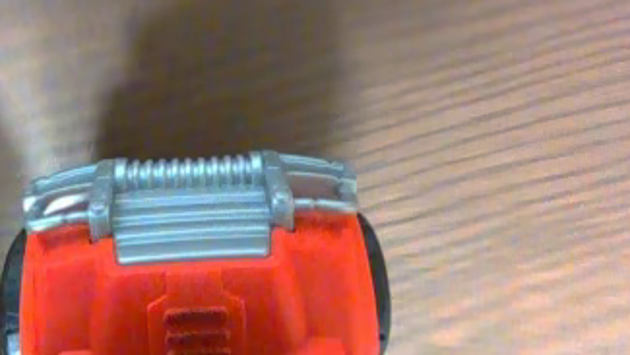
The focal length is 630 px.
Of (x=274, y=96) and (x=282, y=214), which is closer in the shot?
(x=282, y=214)

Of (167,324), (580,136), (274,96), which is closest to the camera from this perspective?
(167,324)

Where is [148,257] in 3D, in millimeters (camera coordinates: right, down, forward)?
(-23, 11, 84)

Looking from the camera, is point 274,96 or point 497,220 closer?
point 274,96

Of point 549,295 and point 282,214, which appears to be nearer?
point 282,214

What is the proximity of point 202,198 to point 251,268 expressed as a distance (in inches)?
0.50

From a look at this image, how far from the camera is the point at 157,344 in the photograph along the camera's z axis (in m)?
0.082

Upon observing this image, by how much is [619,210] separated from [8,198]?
0.152 meters

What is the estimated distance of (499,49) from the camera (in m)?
0.157

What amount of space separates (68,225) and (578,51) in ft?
0.416

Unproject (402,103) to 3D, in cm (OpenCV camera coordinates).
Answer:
(1.9, -1.7, 15.5)

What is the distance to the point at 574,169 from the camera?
16.9 centimetres

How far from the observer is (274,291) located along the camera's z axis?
8.6 cm

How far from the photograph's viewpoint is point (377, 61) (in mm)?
151

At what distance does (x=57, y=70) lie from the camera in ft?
0.441

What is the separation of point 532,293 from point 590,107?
0.049 meters

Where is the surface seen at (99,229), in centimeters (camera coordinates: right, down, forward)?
(-3.0, 0.7, 8.5)

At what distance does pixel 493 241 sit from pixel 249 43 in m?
0.080

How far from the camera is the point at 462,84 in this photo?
0.157 metres

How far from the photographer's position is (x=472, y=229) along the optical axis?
0.167 m

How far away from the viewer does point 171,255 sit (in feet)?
0.278

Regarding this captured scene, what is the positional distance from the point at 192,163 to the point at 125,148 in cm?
5.5

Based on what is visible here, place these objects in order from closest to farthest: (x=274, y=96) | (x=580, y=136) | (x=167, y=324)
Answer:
(x=167, y=324)
(x=274, y=96)
(x=580, y=136)
